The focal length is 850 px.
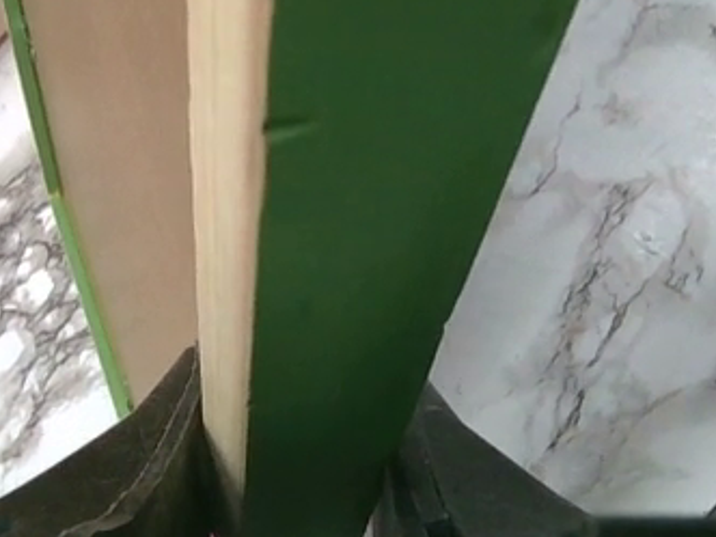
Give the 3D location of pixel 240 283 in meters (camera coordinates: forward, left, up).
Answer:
(0.079, 0.011, -0.001)

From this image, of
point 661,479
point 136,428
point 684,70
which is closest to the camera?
point 136,428

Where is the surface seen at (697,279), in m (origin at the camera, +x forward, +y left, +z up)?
(0.374, -0.150, -0.005)

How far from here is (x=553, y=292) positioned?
1.301 feet

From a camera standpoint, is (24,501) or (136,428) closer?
(24,501)

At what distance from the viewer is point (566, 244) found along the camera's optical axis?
0.399 metres

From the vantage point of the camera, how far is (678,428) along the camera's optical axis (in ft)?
1.199

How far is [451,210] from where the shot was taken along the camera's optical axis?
0.078m

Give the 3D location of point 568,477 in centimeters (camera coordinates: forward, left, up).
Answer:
(37.8, -9.4, -9.3)

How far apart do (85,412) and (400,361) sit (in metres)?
0.426

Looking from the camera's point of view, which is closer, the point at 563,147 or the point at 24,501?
the point at 24,501

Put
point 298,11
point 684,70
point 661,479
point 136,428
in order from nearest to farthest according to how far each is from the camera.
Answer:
1. point 298,11
2. point 136,428
3. point 661,479
4. point 684,70

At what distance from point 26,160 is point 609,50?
35.9cm

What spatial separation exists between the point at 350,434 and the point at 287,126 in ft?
0.163

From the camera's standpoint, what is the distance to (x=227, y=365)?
0.304 feet

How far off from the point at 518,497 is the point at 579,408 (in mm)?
313

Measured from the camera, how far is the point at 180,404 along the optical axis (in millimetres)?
113

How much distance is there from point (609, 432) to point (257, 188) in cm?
33.9

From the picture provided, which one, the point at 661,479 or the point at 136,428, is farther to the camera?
the point at 661,479

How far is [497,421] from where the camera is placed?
395 mm

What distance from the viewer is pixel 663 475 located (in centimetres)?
36.4

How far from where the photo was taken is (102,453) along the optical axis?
9.5cm

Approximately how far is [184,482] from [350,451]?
2.5 cm
